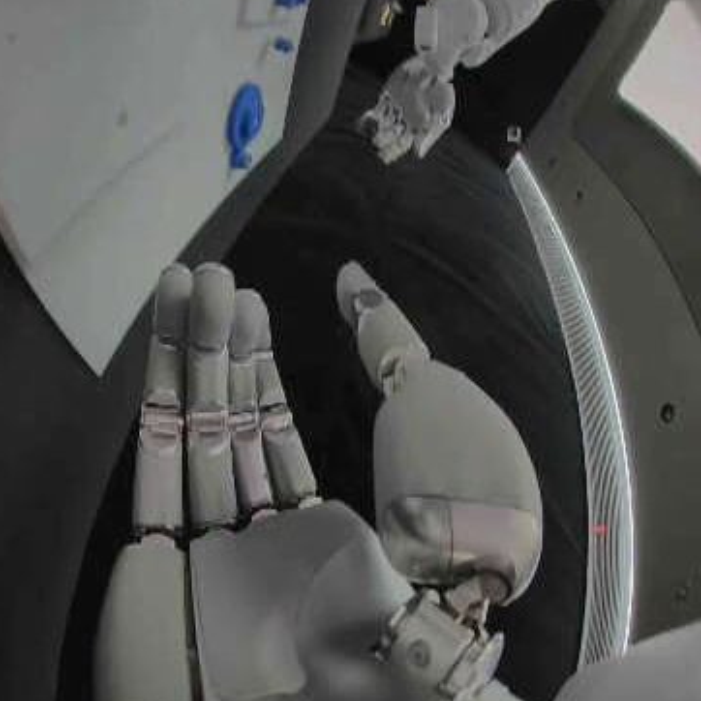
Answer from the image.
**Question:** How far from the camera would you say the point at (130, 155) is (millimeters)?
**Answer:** 110 millimeters.

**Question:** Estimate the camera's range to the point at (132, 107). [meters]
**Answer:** 0.093 meters.

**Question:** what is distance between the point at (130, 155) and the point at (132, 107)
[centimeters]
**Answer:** 2.7 centimeters.

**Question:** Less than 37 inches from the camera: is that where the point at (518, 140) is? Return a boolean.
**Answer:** False

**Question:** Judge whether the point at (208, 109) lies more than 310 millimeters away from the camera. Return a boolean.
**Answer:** False

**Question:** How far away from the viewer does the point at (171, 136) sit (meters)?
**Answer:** 0.141 meters.

